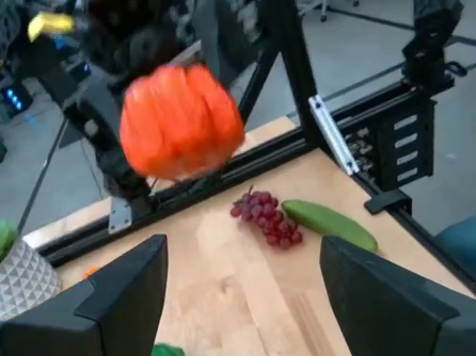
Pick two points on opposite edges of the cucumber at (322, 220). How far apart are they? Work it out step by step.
True size: about 15.8 cm
Edge pixels: (282, 201), (377, 246)
Size in pixels = sqrt((377 - 282)^2 + (246 - 201)^2) = 105 px
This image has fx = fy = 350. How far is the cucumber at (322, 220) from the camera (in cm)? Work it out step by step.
Depth = focal length * true size / size in pixels = 350 * 15.8 / 105 = 52.7 cm
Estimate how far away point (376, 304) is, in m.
0.076
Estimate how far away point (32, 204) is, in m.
3.170
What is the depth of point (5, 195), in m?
3.580
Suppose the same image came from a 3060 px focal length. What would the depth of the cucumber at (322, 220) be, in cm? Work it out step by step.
Depth = focal length * true size / size in pixels = 3060 * 15.8 / 105 = 460.5 cm
